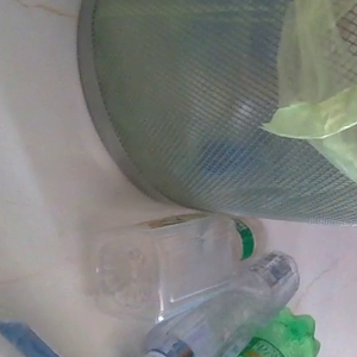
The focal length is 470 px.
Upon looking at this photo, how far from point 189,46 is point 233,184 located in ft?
0.265

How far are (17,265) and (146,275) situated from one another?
0.073 m

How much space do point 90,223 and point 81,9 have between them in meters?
0.136

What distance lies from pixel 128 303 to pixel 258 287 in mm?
126

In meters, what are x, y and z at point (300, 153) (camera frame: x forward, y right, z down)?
(0.223, 0.059, -0.013)

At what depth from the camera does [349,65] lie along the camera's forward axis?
0.588 feet

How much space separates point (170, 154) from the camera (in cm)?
29.1

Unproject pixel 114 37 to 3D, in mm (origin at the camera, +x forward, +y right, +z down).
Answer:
(292, -37, -83)

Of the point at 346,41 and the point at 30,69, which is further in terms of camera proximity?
the point at 30,69

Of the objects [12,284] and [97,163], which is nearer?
[12,284]

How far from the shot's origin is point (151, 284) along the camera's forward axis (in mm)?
279

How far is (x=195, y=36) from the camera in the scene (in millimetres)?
244

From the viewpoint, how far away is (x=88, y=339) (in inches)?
12.26

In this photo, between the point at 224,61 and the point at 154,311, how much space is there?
148mm

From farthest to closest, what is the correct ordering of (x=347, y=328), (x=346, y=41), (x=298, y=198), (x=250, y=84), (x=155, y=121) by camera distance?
(x=347, y=328) → (x=155, y=121) → (x=298, y=198) → (x=250, y=84) → (x=346, y=41)

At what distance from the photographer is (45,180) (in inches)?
11.64

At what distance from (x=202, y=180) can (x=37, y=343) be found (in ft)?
0.428

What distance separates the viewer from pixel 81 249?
1.020 ft

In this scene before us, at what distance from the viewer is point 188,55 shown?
0.250 metres

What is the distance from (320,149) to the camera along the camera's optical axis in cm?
20.3

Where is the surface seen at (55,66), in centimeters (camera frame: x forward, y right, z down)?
(30.4, -7.4, -6.8)

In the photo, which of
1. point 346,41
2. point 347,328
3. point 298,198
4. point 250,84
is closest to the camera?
point 346,41

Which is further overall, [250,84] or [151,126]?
[151,126]
